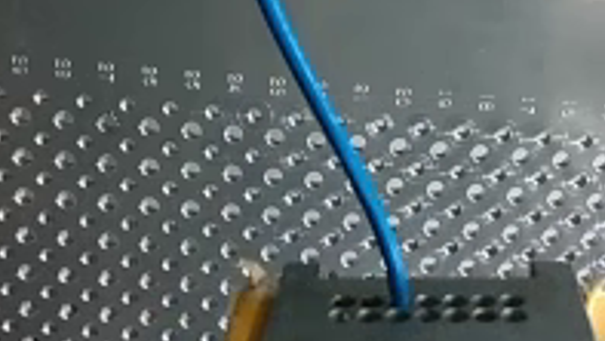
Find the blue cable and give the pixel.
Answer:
(302, 78)

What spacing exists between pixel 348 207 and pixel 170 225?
9.0cm

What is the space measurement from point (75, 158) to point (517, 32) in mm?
221

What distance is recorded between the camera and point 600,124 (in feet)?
1.42

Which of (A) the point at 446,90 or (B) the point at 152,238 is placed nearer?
(A) the point at 446,90

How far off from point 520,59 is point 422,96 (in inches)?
1.95

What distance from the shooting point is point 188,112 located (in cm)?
45.2

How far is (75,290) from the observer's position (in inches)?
19.05

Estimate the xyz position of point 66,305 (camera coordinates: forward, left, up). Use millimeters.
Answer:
(489, 120, -69)

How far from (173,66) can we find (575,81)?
0.19m

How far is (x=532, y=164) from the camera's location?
44.0 centimetres

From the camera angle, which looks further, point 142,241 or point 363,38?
point 142,241

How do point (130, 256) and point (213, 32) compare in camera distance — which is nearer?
point (213, 32)

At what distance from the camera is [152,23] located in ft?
1.45

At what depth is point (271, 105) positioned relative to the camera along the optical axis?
1.464 ft

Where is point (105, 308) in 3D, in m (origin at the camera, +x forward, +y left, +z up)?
(0.486, 0.099, -0.071)

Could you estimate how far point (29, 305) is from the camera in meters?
0.49

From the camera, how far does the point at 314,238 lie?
46.3 cm
